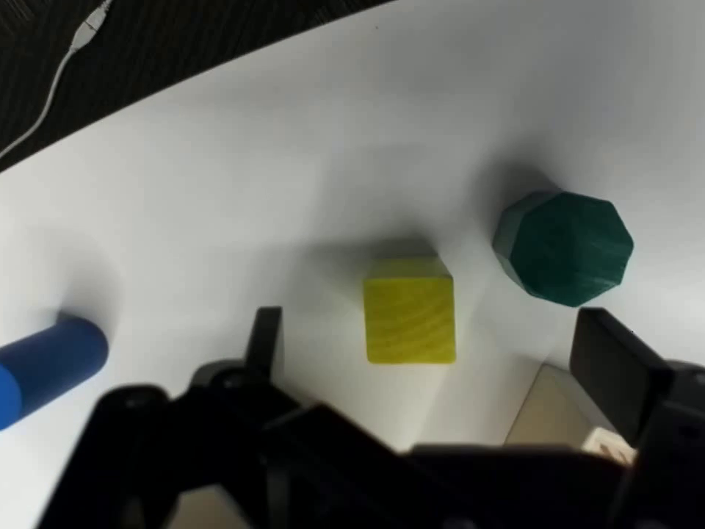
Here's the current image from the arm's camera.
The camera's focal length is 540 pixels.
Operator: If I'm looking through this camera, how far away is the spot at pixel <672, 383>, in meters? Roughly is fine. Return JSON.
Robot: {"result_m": 0.12}
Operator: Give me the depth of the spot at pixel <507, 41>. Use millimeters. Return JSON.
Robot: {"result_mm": 219}
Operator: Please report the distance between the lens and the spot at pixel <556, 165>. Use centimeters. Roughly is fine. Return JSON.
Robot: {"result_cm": 22}
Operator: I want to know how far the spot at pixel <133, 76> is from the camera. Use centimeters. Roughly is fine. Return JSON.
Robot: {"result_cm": 99}
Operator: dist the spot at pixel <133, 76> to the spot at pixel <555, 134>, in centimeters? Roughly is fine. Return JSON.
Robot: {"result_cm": 96}
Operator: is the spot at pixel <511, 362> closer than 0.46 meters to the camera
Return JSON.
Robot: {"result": true}
